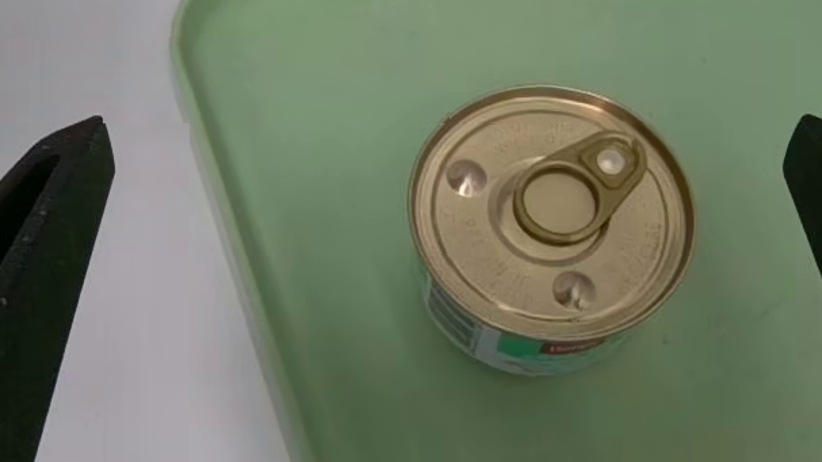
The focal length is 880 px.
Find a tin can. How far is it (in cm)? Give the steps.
Location: (553, 199)
Opposite edges: (418, 250), (692, 205)
Size in the image = sqrt((692 - 418)**2 + (250 - 205)**2) = 278 px
Real size ~ 6.4 cm
Depth = focal length * real size / size in the image = 880 * 6.4 / 278 = 20.3 cm
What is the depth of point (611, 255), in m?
0.199
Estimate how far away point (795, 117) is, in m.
0.254
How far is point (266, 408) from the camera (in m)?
0.222
